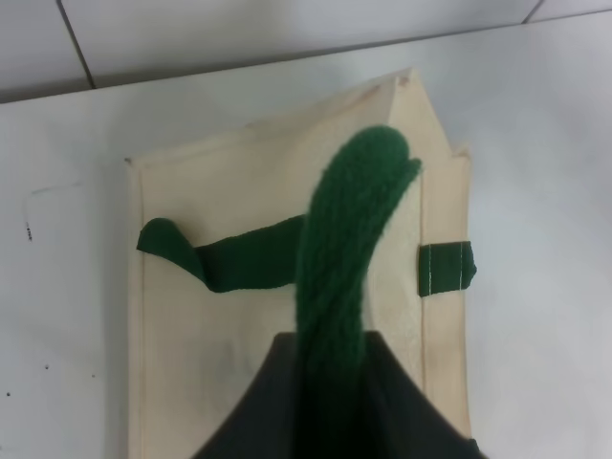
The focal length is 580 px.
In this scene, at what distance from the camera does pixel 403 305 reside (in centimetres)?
45.9

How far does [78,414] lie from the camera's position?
0.44 meters

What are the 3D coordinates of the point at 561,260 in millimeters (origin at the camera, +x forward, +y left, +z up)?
(518, -227, -30)

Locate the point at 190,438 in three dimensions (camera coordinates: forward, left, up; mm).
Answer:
(429, 84, -155)

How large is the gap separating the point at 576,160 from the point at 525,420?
0.24 m

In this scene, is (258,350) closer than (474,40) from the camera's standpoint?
Yes

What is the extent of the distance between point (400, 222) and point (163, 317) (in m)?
0.20

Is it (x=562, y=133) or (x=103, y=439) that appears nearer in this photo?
(x=103, y=439)

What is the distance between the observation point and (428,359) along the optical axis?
1.528ft

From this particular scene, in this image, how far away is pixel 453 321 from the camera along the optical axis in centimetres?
48.3

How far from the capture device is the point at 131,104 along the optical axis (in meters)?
0.50

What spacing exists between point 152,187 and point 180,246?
6.5cm

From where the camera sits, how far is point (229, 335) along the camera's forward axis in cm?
43.8

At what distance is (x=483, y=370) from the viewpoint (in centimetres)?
48.5

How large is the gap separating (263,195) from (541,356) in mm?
271

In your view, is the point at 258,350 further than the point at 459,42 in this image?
No

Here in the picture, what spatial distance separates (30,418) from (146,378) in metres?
0.09

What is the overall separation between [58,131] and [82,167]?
38 millimetres

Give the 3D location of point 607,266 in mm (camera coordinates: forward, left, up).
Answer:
(523, -269, -36)

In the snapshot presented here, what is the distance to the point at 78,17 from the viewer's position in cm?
44.5

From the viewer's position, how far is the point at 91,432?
437mm
